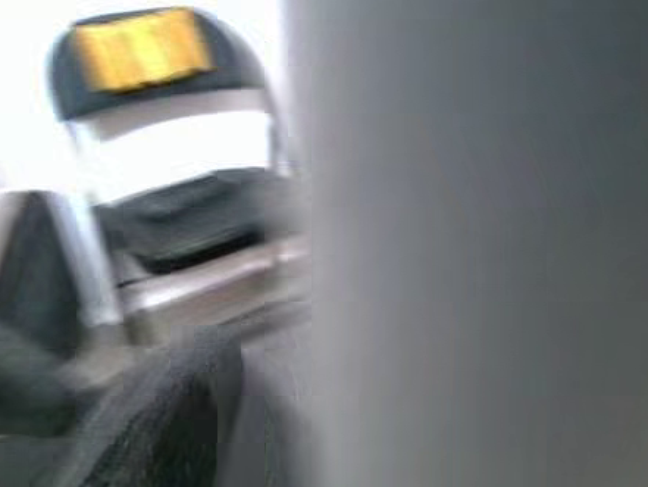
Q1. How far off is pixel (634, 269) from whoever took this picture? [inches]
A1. 2.0 inches.

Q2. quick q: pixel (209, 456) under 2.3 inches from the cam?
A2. No.

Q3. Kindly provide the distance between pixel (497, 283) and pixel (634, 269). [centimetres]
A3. 1.3 centimetres.

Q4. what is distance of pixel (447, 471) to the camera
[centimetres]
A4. 6.1 centimetres.

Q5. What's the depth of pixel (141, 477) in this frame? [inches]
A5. 2.4 inches.

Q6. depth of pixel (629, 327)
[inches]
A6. 2.1 inches.

